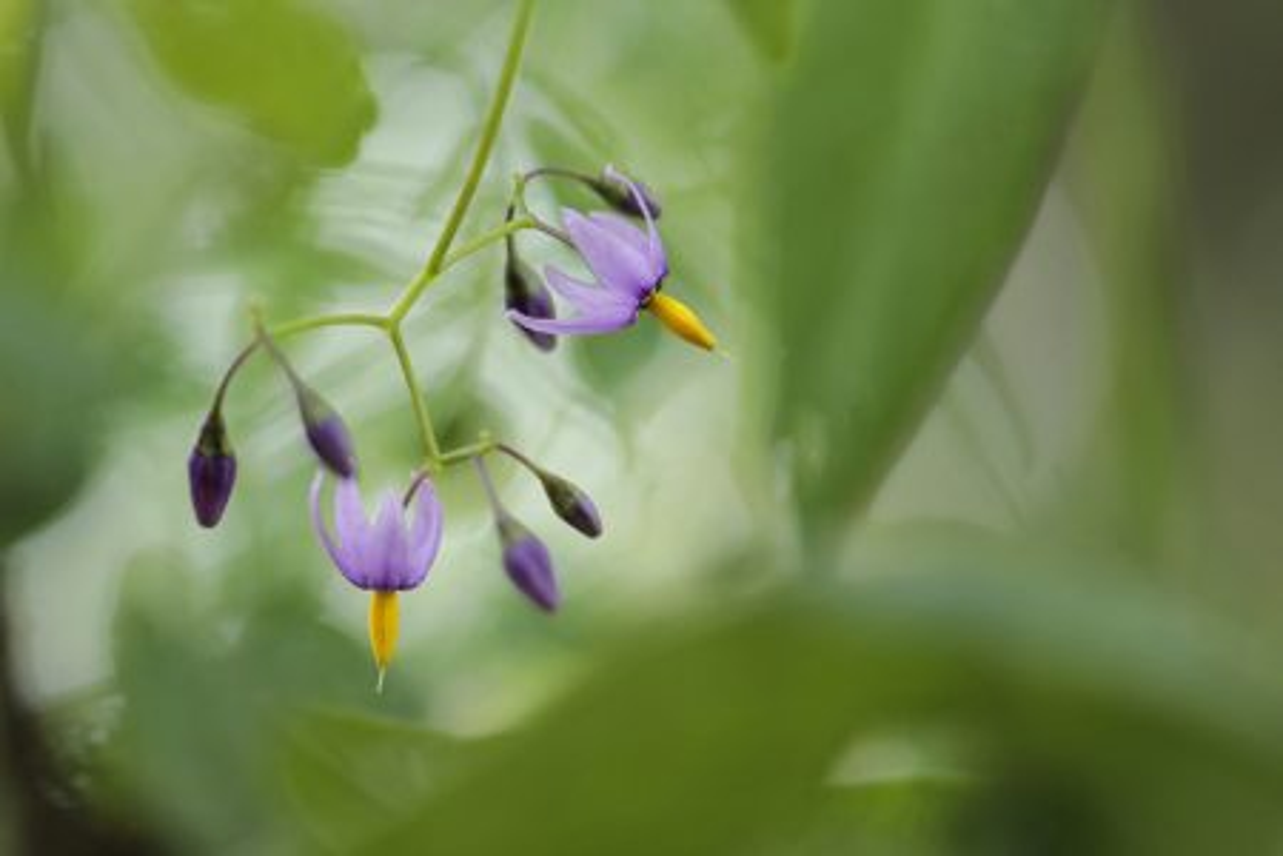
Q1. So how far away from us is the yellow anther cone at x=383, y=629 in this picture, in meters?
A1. 0.24 m

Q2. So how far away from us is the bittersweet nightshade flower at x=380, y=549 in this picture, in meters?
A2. 0.24 m

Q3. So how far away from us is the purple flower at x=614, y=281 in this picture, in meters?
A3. 0.24 m

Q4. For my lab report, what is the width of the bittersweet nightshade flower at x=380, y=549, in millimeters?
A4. 8 mm

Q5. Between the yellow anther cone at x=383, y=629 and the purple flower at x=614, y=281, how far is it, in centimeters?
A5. 3 cm

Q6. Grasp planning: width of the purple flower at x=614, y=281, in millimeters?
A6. 11 mm

